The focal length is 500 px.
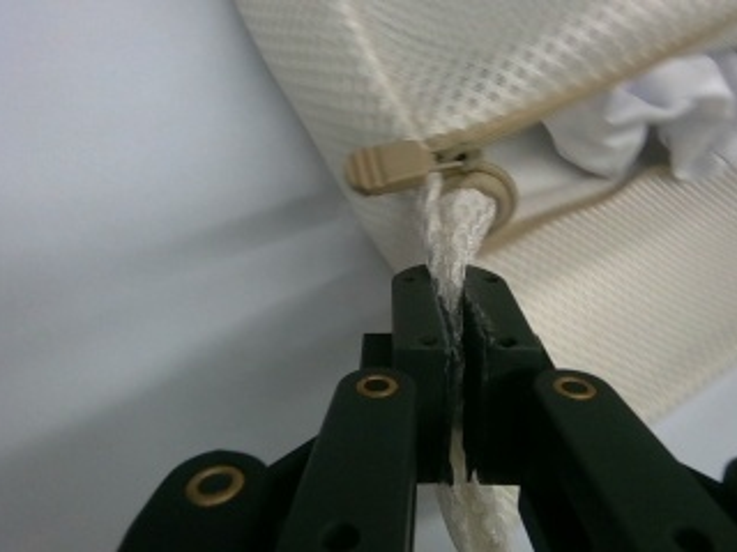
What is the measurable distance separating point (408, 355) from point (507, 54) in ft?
0.28

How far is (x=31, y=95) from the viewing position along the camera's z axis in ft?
0.48

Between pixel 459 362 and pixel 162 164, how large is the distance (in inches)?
4.26

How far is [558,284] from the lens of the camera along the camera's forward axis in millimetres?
166

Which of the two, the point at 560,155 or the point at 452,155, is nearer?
the point at 452,155

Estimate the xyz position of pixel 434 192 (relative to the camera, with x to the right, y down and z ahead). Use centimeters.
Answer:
(1.3, -1.6, 9.7)

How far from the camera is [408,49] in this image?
0.12m

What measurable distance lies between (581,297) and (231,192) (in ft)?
0.39

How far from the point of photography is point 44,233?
0.13 meters

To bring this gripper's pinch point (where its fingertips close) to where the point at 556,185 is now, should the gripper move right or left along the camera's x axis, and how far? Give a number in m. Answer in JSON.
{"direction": "right", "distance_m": 0.054}

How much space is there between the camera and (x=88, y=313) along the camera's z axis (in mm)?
127

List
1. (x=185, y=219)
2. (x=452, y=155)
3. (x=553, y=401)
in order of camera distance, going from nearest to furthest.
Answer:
(x=553, y=401) → (x=452, y=155) → (x=185, y=219)

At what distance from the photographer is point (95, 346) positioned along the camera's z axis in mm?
124

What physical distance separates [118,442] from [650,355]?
163 millimetres

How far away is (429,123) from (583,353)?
10.3 centimetres

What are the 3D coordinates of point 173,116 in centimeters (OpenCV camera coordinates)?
(-5.9, -4.9, 15.6)

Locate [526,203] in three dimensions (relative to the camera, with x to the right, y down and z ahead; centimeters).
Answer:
(5.7, -2.6, 17.8)

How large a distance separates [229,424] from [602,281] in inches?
5.13

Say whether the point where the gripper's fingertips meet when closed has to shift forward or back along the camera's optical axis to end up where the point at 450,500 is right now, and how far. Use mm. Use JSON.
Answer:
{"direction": "back", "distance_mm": 25}

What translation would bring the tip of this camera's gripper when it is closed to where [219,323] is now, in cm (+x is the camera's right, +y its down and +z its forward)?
(-5.6, 0.5, 2.2)

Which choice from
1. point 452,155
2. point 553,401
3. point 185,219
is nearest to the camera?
point 553,401

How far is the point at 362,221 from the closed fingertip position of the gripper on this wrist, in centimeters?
4.8

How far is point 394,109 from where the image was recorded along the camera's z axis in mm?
102

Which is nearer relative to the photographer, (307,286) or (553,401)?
(553,401)

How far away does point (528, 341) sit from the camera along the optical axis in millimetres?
78

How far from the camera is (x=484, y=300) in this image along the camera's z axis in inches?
3.56

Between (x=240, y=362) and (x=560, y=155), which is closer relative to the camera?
(x=240, y=362)
